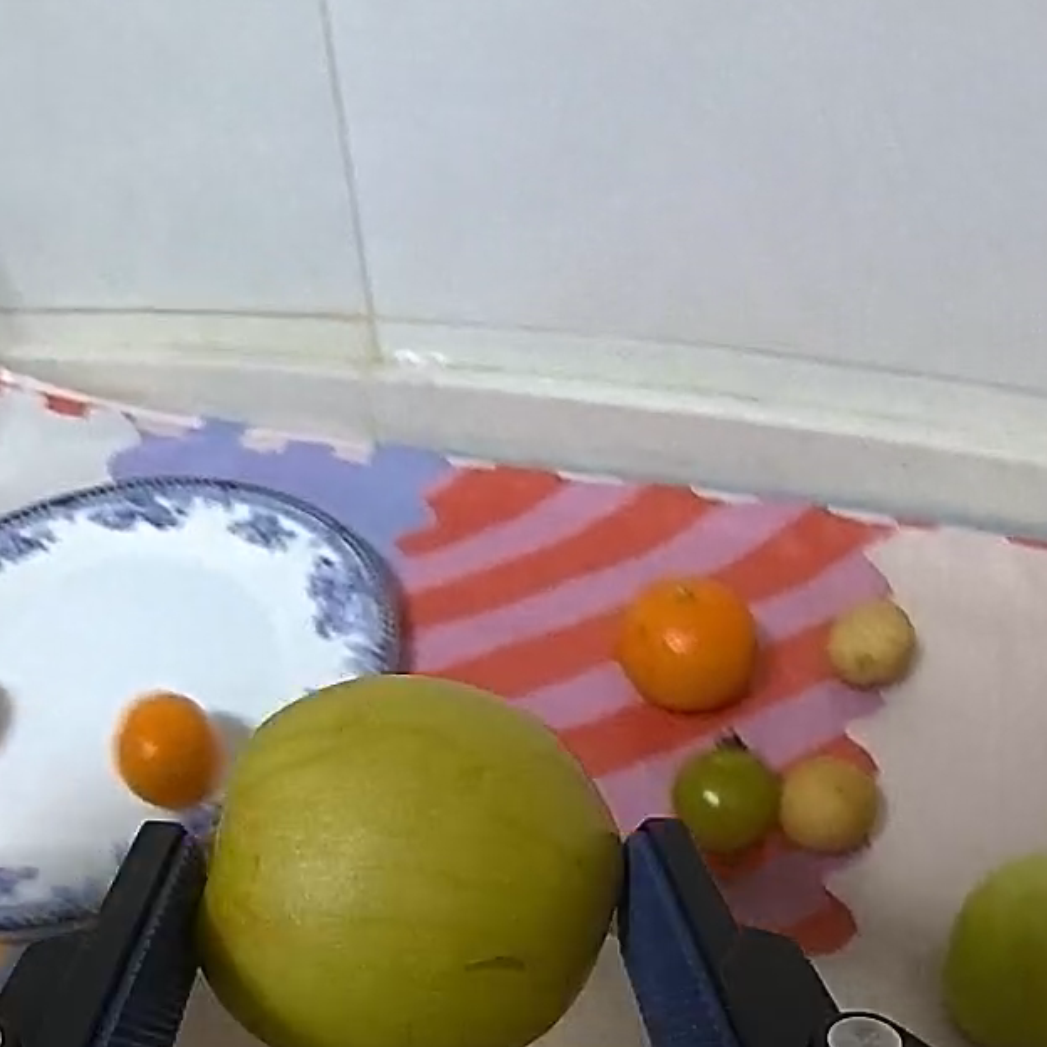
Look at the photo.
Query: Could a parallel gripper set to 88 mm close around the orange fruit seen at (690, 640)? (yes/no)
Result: yes
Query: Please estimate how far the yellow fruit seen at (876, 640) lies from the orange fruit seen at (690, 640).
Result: 60 mm
